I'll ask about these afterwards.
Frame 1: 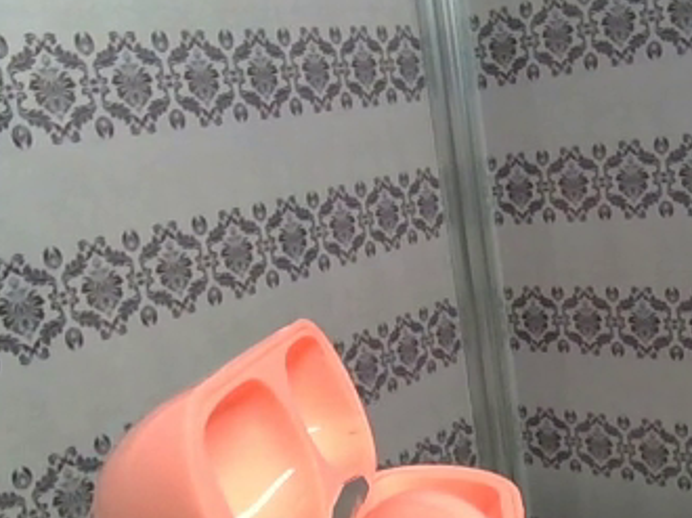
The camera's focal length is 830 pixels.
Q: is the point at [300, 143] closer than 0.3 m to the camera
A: No
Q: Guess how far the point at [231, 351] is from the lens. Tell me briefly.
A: 0.666 m.
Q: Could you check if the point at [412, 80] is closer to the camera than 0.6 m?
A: No
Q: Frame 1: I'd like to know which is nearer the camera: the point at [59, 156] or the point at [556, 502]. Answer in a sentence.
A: It's the point at [59, 156].
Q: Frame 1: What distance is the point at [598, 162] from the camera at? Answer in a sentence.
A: The depth is 0.753 m.
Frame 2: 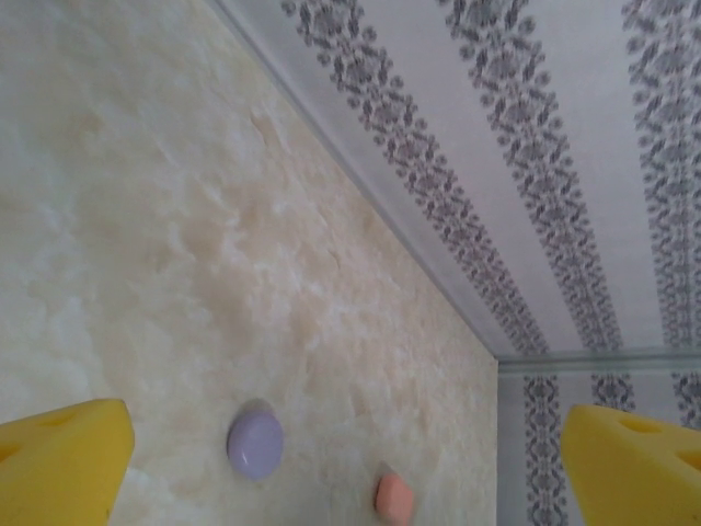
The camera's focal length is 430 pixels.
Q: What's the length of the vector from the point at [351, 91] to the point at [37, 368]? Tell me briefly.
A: About 0.394 m, straight-line.
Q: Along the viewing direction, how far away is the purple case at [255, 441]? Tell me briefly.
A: Roughly 0.326 m.
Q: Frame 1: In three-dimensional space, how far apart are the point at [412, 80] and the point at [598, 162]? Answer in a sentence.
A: My estimate is 0.198 m.
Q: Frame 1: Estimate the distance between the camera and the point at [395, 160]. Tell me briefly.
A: Approximately 0.804 m.
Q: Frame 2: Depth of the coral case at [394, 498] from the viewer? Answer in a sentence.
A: Its depth is about 0.471 m.
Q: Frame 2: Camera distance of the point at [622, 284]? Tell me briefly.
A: Roughly 0.678 m.
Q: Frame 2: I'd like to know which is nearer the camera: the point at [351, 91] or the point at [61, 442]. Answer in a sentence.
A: Pretty sure it's the point at [61, 442].
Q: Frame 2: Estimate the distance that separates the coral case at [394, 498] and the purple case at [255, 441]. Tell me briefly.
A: Roughly 0.226 m in a straight line.
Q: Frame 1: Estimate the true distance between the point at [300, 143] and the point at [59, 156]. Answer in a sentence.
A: That's roughly 0.214 m.
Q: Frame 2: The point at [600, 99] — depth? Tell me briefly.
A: 0.433 m or so.
